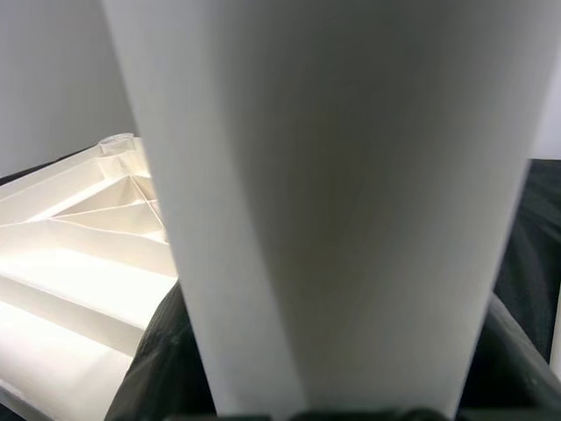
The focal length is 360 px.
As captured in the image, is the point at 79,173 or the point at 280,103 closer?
the point at 280,103

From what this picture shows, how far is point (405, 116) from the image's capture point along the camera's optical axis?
4.2 cm

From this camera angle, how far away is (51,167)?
17.28 inches

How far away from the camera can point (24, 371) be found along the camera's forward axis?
189mm

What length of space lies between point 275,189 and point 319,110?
11 millimetres

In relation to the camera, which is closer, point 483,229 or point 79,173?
point 483,229

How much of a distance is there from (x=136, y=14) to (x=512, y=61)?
0.142ft

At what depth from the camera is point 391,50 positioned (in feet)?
0.129

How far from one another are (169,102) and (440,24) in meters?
0.032

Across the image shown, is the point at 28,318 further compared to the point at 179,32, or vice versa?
the point at 28,318

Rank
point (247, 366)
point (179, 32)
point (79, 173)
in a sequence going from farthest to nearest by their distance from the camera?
point (79, 173), point (247, 366), point (179, 32)

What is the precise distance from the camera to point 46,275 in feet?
0.861

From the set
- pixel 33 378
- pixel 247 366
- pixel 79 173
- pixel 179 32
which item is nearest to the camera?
pixel 179 32

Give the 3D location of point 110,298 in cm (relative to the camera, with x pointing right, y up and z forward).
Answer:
(-11.4, -6.3, 23.9)

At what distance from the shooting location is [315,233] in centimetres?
4.9

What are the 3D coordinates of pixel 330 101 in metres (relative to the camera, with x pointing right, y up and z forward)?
(0.006, 0.012, 0.042)

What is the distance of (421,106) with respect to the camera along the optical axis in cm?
4.2

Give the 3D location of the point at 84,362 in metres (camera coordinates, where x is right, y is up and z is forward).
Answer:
(-0.108, -0.086, 0.195)

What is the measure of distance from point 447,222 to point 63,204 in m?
0.421

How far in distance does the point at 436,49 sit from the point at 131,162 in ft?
1.417

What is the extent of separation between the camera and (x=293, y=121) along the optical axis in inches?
1.69

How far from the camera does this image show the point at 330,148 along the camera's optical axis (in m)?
0.044

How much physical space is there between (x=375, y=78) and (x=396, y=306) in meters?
0.033
